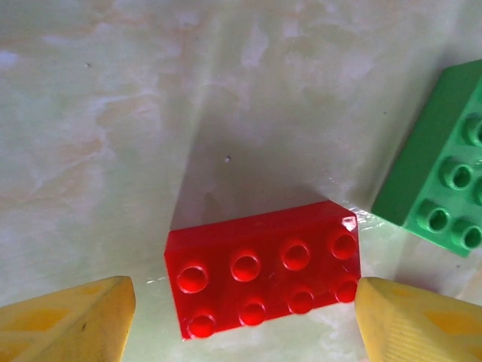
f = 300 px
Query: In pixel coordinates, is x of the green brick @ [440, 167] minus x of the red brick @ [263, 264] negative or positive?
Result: positive
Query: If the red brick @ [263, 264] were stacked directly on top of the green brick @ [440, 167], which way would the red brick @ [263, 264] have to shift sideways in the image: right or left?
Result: right
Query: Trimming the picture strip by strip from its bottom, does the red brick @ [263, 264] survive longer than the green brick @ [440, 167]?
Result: no
